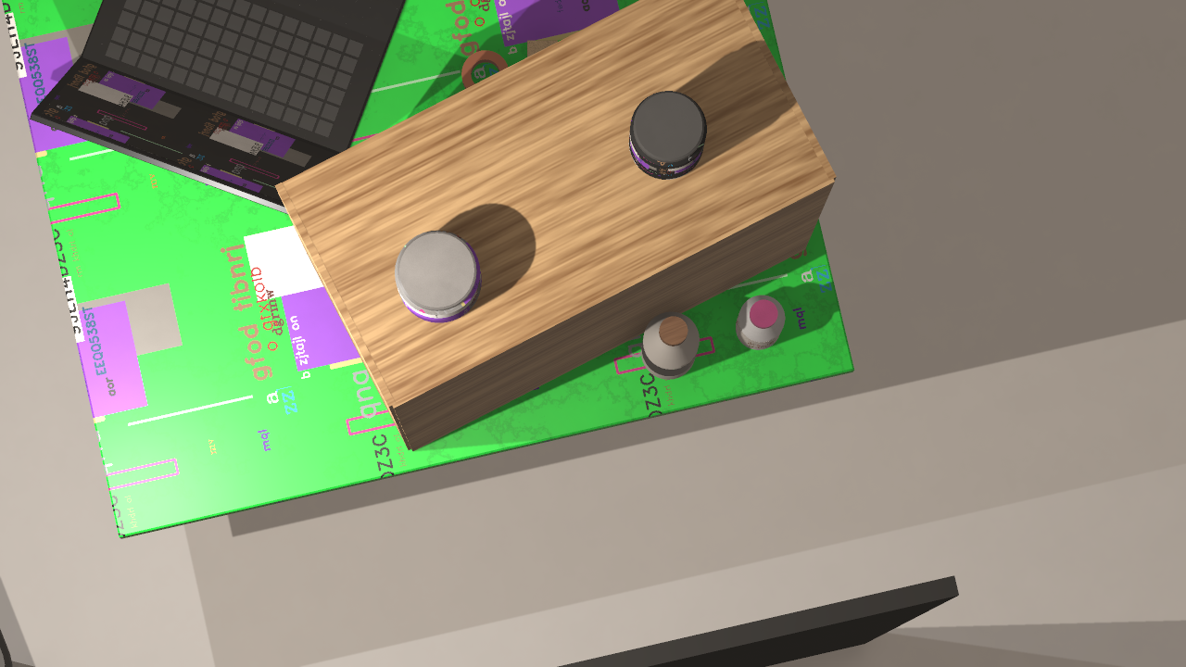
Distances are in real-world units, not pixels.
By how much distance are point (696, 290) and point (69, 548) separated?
4.495 feet

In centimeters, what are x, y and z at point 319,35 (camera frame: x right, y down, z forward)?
(-30.2, -32.9, 489.3)

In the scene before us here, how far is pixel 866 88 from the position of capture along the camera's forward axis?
5.846 metres

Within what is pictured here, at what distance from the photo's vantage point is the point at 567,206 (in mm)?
4341

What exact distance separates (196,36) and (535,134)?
67.8cm

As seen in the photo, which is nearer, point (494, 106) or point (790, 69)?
point (494, 106)

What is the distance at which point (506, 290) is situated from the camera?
4332 millimetres

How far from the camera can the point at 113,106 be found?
4795mm

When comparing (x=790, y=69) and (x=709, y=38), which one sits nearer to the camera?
(x=709, y=38)

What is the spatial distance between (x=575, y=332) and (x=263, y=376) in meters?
0.511

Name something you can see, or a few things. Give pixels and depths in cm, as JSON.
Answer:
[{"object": "jar", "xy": [667, 134], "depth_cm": 423.2}, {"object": "bottle", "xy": [760, 322], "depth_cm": 473.4}]

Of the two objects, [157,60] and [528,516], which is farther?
[528,516]

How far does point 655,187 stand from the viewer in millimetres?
4343

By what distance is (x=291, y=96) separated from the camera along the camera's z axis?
4.887 metres

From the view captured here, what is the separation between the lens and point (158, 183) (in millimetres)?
4888

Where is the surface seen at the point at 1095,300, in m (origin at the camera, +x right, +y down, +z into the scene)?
(0.660, -0.043, 5.819)

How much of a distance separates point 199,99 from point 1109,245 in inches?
57.63

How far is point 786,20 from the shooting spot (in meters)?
5.855
